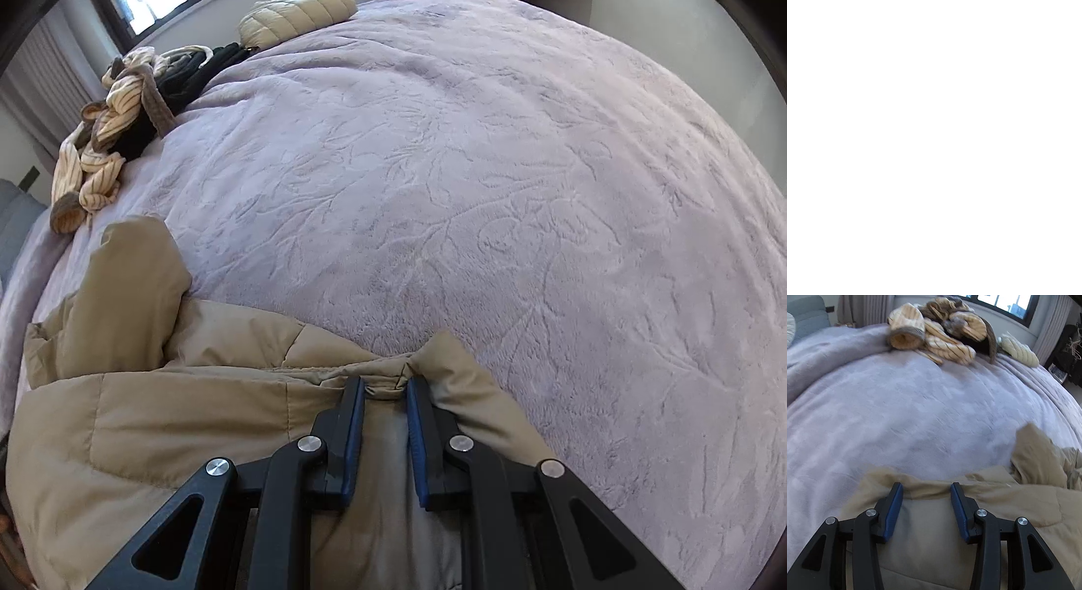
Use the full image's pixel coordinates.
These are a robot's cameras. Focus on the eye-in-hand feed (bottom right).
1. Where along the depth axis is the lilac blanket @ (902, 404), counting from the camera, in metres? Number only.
0.241
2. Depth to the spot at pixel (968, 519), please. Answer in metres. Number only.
0.069
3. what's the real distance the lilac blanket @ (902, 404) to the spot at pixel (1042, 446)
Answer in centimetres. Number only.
23.0
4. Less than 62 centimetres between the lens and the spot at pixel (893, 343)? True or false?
True
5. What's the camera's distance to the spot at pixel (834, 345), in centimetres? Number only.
24.9
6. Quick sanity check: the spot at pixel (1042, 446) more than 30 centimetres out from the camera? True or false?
False
